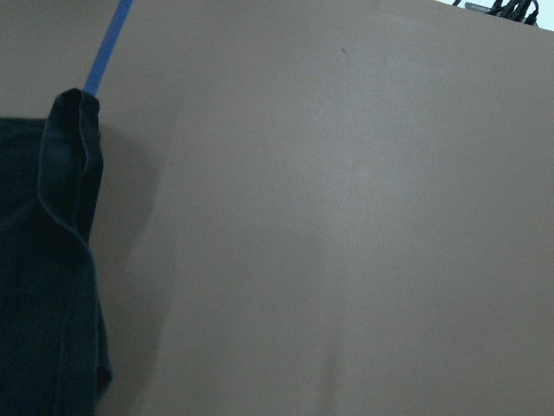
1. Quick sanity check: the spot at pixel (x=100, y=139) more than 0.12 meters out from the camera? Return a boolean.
true
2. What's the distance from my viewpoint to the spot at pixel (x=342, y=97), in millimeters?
It's about 327 millimeters away.
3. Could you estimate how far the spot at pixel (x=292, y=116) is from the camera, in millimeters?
The spot at pixel (x=292, y=116) sits about 316 millimeters away.
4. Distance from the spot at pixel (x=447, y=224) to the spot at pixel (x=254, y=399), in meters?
It's about 0.187 meters.
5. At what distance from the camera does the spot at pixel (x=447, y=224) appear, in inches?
12.0 inches from the camera.
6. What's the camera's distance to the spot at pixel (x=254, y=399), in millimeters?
It's about 251 millimeters away.
